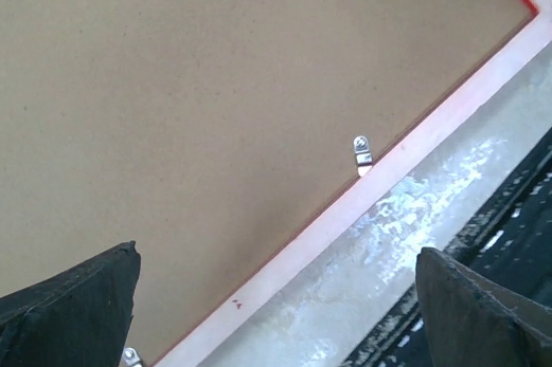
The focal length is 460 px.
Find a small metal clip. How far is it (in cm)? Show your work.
Pixel: (362, 145)
Edges: (359, 135), (366, 172)
Size in pixels = √((366 - 359)² + (172 - 135)²) = 38 px
Actual size ≈ 2.2 cm
Distance = focal length · actual size / size in pixels = 460 · 2.2 / 38 = 26.6 cm
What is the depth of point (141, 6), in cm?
26.4
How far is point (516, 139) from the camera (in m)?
0.28
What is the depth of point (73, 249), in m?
0.26
